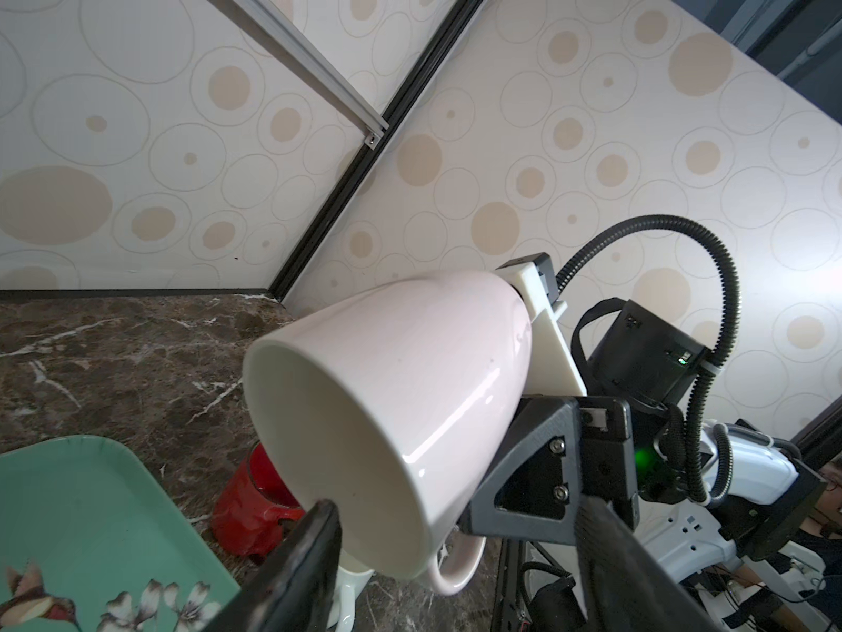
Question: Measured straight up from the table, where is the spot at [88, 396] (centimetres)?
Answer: About 0.0 cm.

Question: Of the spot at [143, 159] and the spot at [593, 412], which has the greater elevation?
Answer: The spot at [593, 412].

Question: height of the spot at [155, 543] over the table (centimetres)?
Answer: About 0.0 cm.

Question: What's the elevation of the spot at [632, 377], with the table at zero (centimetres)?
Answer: About 39.4 cm.

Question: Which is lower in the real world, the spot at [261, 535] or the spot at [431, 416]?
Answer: The spot at [261, 535].

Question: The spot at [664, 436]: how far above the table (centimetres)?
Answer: About 37.8 cm.

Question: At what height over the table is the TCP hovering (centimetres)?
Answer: About 33.8 cm.

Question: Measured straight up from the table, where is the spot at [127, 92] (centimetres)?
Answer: About 25.1 cm.

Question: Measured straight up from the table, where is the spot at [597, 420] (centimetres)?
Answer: About 36.5 cm.

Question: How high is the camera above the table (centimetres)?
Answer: About 39.5 cm.

